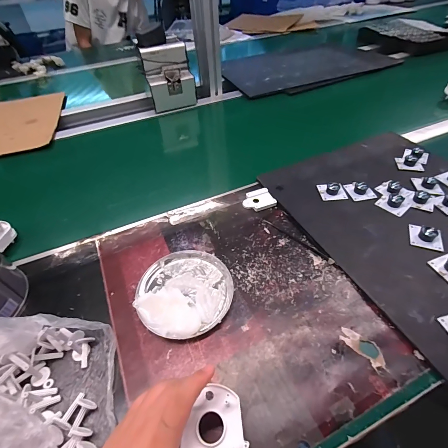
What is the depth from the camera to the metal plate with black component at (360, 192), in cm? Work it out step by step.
Edge pixels: (342, 186), (376, 198)
Physical span parallel to the image plane ≈ 6.4 cm
Span in pixels = √((376 − 342)² + (198 − 186)²) = 36 px
Focal length ≈ 280 px
Distance = focal length × physical span ÷ span in pixels = 280 × 6.4 ÷ 36 = 49.8 cm
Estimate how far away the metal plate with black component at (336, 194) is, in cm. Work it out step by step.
Edge pixels: (316, 186), (348, 198)
Physical span parallel to the image plane ≈ 6.2 cm
Span in pixels = √((348 − 316)² + (198 − 186)²) = 34 px
Distance = focal length × physical span ÷ span in pixels = 280 × 6.2 ÷ 34 = 51.1 cm
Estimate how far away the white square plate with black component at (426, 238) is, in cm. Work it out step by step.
Edge pixels: (408, 233), (442, 240)
Physical span parallel to the image plane ≈ 5.1 cm
Span in pixels = √((442 − 408)² + (240 − 233)²) = 35 px
Distance = focal length × physical span ÷ span in pixels = 280 × 5.1 ÷ 35 = 40.8 cm
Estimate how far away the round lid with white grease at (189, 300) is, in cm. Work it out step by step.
Edge pixels: (134, 295), (233, 295)
Physical span parallel to the image plane ≈ 13.4 cm
Span in pixels = 233 − 134 = 99 px
Distance = focal length × physical span ÷ span in pixels = 280 × 13.4 ÷ 99 = 37.9 cm
